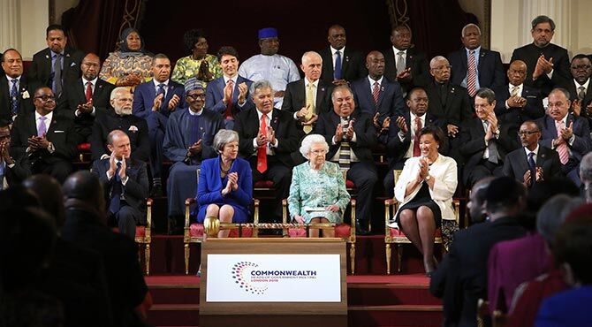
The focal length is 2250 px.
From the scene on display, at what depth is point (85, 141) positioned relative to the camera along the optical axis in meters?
20.3

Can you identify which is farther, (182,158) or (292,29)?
(292,29)

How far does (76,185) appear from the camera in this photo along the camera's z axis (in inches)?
377

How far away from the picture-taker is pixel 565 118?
19.5m

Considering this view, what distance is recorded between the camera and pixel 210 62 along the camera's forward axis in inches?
870

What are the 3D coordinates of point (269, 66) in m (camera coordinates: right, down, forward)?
(-0.26, -0.94, 21.93)

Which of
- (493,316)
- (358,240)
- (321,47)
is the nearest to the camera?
(493,316)

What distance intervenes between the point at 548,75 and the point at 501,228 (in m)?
11.7

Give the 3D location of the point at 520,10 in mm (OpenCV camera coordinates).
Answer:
(2405, -1639, 24107)

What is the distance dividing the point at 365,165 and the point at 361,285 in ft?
9.67

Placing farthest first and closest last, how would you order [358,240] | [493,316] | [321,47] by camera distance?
[321,47] → [358,240] → [493,316]

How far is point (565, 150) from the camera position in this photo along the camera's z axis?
18.8 m

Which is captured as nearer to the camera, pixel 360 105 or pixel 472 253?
pixel 472 253

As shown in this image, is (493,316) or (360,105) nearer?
(493,316)

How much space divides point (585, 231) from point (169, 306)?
9.51m

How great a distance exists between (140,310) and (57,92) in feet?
38.5

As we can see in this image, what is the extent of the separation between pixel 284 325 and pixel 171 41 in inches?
454

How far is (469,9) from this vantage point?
2574cm

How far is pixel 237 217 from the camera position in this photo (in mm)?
17315

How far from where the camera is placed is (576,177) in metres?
18.3

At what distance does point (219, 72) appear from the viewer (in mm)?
21929

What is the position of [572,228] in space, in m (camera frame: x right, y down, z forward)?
(0.81, 0.19, 6.61)

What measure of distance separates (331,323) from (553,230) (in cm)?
709
